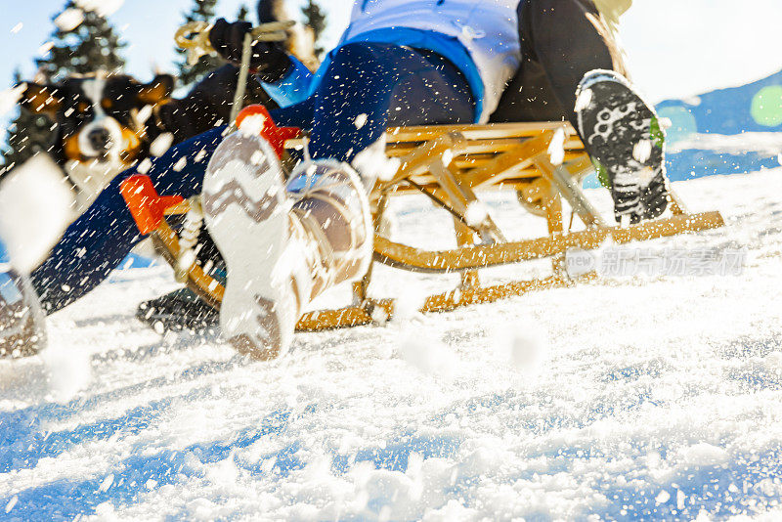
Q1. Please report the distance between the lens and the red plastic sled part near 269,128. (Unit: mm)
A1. approx. 1133 millimetres

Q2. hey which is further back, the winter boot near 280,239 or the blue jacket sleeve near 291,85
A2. the blue jacket sleeve

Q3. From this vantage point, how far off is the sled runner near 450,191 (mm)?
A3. approx. 1375 millimetres

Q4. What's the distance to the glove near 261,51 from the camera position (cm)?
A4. approx. 128.4 centimetres

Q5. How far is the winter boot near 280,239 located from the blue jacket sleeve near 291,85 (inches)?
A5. approx. 27.6 inches

